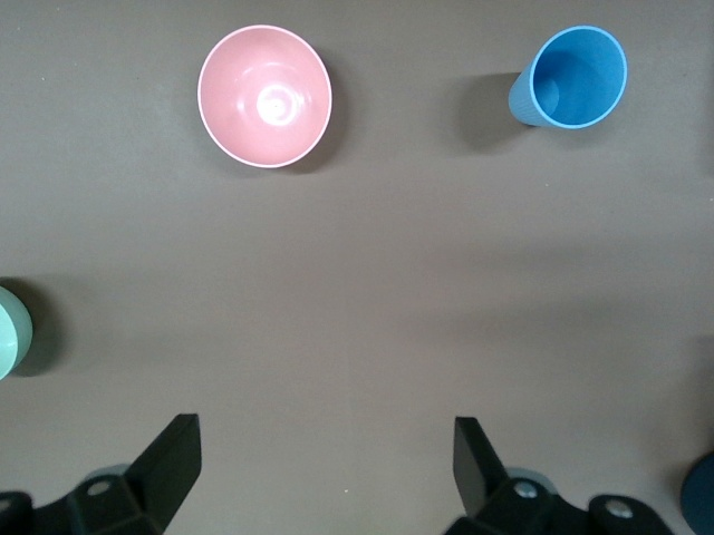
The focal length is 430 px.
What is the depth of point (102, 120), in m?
0.491
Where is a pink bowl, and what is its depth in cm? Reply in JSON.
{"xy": [263, 80], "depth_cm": 46.4}
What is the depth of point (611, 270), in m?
0.509
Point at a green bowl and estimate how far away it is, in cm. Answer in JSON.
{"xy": [16, 323], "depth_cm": 50.2}
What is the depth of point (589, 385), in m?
0.541
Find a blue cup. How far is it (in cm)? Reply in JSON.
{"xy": [571, 86], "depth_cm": 44.4}
